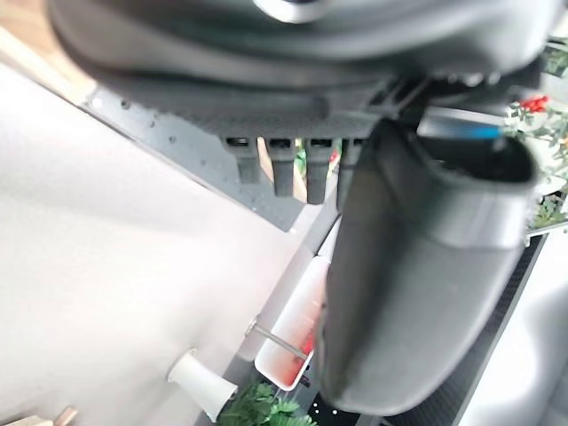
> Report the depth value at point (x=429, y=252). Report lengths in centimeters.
5.9 centimeters
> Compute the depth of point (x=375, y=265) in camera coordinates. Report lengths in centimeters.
6.8 centimeters
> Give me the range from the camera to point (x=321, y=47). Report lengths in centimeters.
4.8 centimeters
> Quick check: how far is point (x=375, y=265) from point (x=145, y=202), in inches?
45.0 inches
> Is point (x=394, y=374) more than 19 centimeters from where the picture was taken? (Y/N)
N
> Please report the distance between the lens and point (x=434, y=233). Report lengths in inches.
2.2 inches
